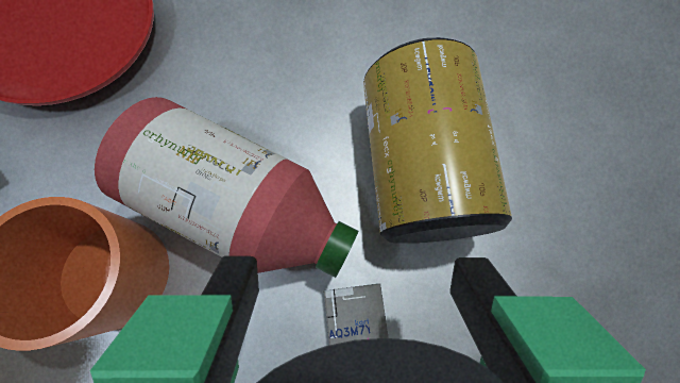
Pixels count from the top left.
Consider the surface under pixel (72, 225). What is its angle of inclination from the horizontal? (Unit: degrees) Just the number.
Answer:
89
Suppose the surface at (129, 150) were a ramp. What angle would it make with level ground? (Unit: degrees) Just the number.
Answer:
13
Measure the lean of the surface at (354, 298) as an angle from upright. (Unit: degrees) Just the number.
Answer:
90
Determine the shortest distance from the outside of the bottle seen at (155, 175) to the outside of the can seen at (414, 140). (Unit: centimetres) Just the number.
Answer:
1.3
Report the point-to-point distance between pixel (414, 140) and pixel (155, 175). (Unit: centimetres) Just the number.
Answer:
13.4
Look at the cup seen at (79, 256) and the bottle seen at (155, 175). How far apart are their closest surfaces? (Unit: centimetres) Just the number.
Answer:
0.6
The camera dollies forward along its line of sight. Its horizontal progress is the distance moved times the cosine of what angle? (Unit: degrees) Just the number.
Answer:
74
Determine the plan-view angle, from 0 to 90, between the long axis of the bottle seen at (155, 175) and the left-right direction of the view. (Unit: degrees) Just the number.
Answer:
27
